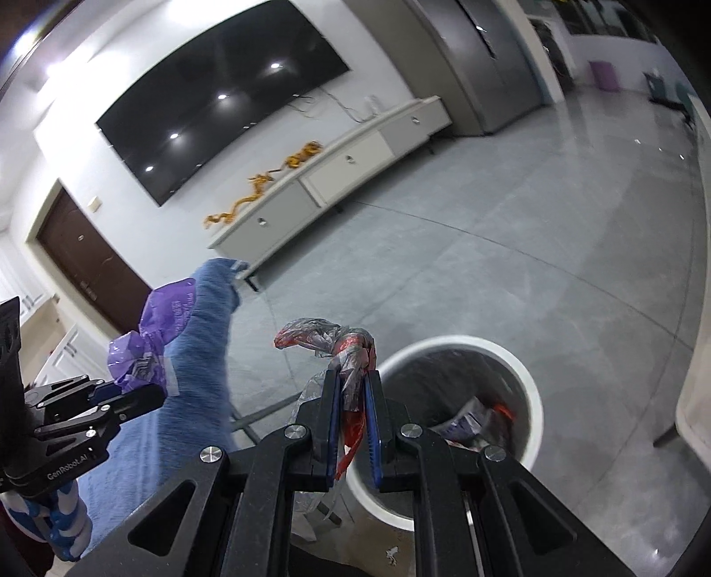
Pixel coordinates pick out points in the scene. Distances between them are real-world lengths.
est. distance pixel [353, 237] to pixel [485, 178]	29 inches
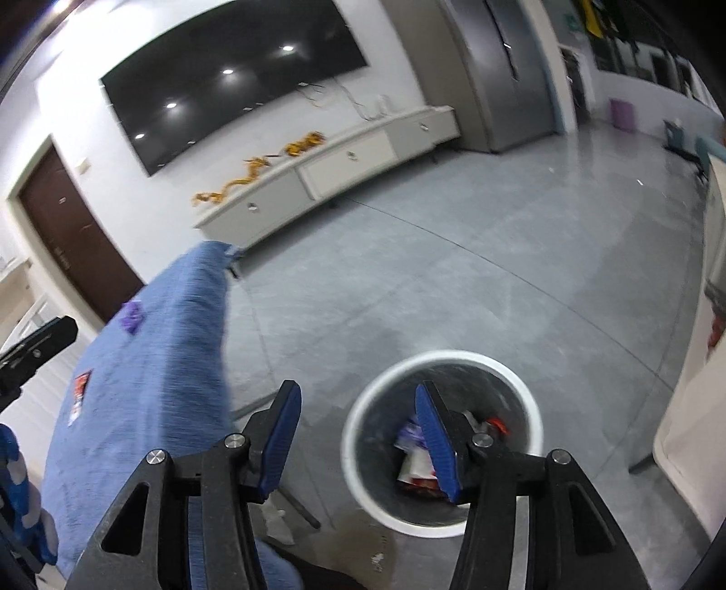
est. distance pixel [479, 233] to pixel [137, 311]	43 inches
